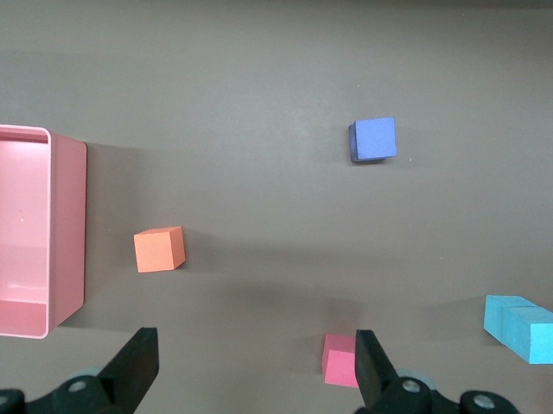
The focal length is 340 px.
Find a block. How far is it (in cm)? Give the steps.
Pixel: (158, 246)
Opposite edges: (136, 252), (183, 247)
Size in the image = sqrt((183 - 136)^2 + (252 - 247)^2) = 47 px
Actual size ≈ 7.7 cm
Distance = focal length * actual size / size in the image = 340 * 7.7 / 47 = 55.7 cm
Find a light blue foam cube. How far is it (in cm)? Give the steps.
Pixel: (527, 325)
Opposite edges: (527, 307), (527, 361)
Size in the image = 361 - 307 = 54 px
Actual size ≈ 8.2 cm
Distance = focal length * actual size / size in the image = 340 * 8.2 / 54 = 51.6 cm
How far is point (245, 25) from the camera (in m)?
0.557
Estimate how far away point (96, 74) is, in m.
0.575
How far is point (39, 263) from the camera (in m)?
0.607
